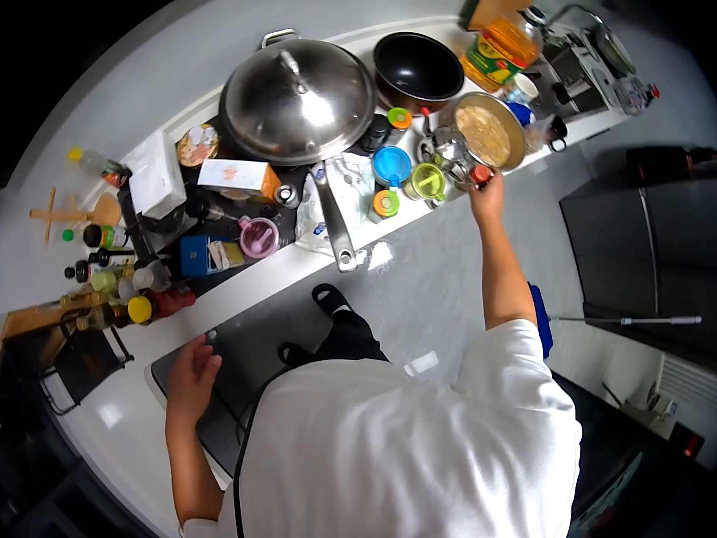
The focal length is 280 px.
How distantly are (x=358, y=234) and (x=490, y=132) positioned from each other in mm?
488

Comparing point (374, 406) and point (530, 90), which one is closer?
point (374, 406)

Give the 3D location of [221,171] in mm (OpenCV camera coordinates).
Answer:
(-260, -192, 461)

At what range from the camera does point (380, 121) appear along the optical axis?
0.530m

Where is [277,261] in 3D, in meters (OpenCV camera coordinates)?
(-0.196, -0.018, 0.647)

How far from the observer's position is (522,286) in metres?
0.412

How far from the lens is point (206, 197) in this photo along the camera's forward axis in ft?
2.003

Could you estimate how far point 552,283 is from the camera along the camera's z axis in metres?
1.524

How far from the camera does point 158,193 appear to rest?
475 millimetres

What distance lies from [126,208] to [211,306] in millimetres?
424

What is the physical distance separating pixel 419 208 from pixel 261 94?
0.468 m

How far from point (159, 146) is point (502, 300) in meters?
0.795

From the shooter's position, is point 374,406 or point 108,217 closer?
point 374,406

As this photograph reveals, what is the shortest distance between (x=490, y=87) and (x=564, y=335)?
67.81 inches

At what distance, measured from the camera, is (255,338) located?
4.874 feet

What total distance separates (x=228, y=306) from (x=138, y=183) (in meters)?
0.397

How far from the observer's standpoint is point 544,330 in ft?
4.660

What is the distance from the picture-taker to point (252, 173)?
0.459 m

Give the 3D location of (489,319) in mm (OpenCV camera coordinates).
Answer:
(226, 83, 428)

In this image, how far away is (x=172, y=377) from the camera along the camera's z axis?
1.093 feet
